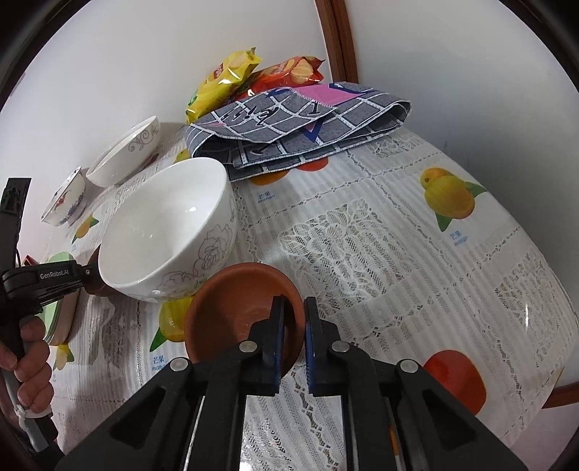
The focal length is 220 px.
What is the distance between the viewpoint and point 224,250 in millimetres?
139

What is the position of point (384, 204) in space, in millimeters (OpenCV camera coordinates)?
(75, -35, 173)

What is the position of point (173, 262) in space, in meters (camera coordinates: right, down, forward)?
(-0.063, 0.008, 0.105)

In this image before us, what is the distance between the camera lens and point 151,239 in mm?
176

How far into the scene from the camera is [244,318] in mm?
123

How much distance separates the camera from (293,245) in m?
0.17

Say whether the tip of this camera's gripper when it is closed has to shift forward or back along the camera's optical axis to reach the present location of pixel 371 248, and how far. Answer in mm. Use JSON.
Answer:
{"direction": "forward", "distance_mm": 24}

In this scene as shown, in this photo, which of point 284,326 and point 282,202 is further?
point 282,202

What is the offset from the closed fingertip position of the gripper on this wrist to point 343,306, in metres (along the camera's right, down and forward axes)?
(0.030, 0.000, 0.004)

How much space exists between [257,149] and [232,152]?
0.093 feet

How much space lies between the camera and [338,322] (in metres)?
0.13

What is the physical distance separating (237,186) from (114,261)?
14.1cm

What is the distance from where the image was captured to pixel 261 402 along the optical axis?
109 mm

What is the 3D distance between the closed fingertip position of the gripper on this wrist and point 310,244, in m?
0.05

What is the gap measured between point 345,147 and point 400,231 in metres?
0.11

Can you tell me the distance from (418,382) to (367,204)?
0.480ft

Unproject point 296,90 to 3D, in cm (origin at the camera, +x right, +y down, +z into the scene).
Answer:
(0.4, -22.4, 26.3)

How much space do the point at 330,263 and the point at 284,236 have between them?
44 millimetres

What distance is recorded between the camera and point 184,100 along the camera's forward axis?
400 mm

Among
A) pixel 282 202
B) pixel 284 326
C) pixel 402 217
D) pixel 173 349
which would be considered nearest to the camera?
pixel 284 326

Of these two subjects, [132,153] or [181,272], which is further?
[132,153]

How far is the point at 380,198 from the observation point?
0.582 feet

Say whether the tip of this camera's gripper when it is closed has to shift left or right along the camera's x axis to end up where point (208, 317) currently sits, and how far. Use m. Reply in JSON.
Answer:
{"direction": "left", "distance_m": 0.049}

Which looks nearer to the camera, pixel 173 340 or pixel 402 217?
pixel 173 340

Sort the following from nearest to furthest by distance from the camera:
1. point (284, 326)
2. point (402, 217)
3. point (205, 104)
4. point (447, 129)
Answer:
point (284, 326)
point (402, 217)
point (447, 129)
point (205, 104)

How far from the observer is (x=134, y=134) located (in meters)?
0.38

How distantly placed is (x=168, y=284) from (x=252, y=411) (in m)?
0.09
